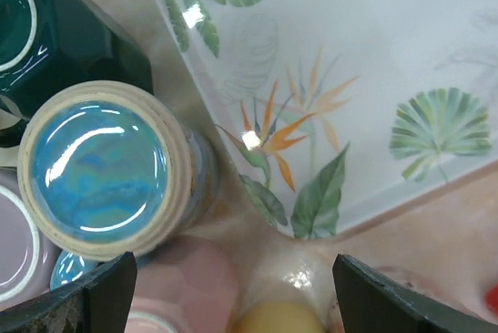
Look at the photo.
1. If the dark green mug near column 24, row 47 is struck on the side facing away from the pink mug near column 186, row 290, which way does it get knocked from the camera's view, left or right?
right
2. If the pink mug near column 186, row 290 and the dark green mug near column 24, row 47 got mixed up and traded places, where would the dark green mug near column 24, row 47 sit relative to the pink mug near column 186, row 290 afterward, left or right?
right
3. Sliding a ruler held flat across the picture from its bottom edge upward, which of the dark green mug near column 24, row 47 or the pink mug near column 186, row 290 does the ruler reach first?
the pink mug
